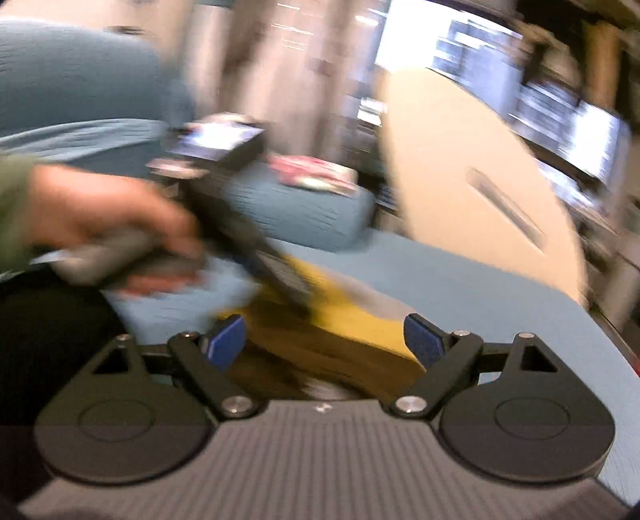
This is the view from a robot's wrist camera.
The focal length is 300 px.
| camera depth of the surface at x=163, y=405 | 2.1in. |
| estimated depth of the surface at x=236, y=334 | 4.9in. |
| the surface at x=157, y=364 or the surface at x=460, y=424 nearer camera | The surface at x=460, y=424. |
